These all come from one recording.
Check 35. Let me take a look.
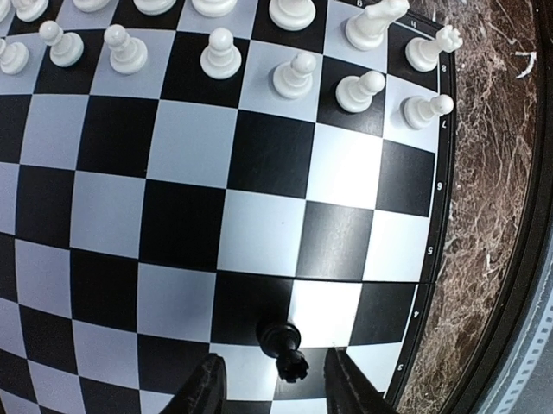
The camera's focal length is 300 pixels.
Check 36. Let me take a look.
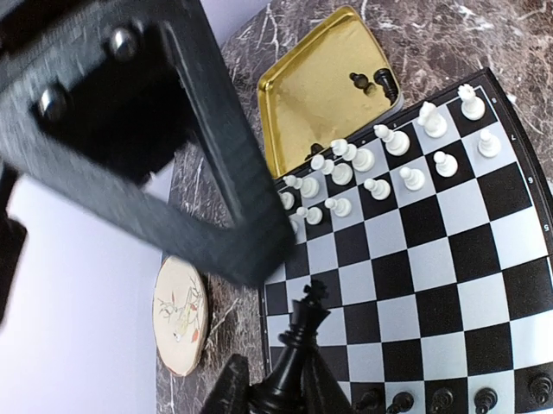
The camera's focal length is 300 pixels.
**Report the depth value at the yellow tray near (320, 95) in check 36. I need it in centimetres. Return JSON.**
{"value_cm": 31.6}

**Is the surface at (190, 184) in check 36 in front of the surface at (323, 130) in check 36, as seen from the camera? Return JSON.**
{"value": false}

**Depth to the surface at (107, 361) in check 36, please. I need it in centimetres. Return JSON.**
{"value_cm": 48.7}

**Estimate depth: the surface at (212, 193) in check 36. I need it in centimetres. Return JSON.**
{"value_cm": 45.7}

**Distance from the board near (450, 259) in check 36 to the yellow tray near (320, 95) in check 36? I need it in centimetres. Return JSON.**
{"value_cm": 22.7}

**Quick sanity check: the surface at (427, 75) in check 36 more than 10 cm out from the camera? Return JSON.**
{"value": true}

